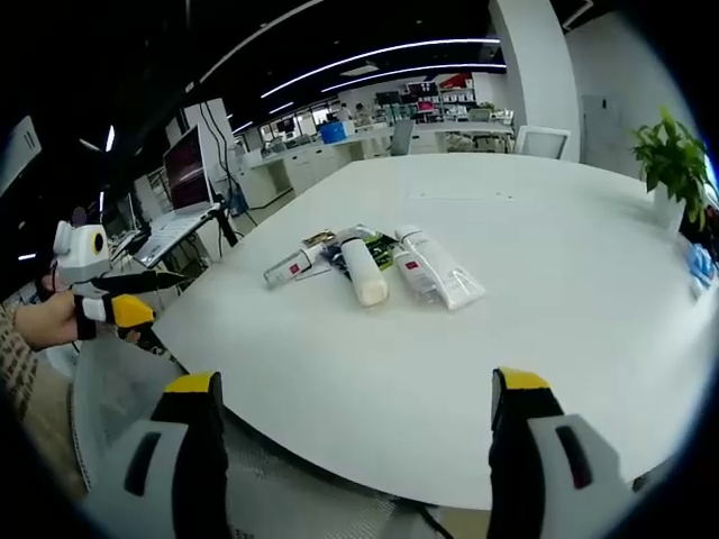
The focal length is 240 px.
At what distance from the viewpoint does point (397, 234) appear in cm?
39.6

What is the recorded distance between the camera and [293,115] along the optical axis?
15.150 feet

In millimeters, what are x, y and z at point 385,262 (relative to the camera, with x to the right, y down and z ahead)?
(47, -12, 377)

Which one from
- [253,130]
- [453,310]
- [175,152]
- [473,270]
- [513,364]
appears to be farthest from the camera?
[253,130]

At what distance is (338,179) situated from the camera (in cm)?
91.4

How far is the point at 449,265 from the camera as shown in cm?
30.5

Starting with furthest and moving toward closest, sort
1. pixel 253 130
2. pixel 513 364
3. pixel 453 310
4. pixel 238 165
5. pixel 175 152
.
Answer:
pixel 253 130
pixel 238 165
pixel 175 152
pixel 453 310
pixel 513 364

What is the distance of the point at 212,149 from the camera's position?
11.080 feet

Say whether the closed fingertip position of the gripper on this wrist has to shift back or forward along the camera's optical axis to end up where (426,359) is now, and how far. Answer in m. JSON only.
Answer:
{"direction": "forward", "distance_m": 0.097}

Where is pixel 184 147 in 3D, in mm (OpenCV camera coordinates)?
(-498, -354, 481)

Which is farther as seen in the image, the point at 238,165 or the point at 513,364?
the point at 238,165

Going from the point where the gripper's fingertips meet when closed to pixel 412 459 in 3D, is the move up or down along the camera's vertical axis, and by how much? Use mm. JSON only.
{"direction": "down", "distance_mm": 103}

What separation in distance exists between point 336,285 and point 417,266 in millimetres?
128

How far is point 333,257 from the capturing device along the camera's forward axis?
42.4cm

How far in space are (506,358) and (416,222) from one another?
32.9cm

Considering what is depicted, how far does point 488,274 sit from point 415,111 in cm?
499.2

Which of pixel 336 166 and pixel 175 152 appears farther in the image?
pixel 336 166

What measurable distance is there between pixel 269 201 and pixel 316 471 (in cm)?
392.1

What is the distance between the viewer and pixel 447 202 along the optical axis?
1.668ft

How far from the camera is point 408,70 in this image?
12.738 ft

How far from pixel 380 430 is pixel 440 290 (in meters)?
0.18

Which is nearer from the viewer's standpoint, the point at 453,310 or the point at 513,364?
the point at 513,364

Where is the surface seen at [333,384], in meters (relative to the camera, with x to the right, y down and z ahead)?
(-0.025, 0.121, 0.226)

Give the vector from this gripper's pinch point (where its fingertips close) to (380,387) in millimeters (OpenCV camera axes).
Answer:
(12, 62, 84)

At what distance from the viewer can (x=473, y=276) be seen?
301mm

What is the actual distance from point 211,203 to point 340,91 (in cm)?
564.5

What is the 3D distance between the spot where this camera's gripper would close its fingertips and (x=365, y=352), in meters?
0.13
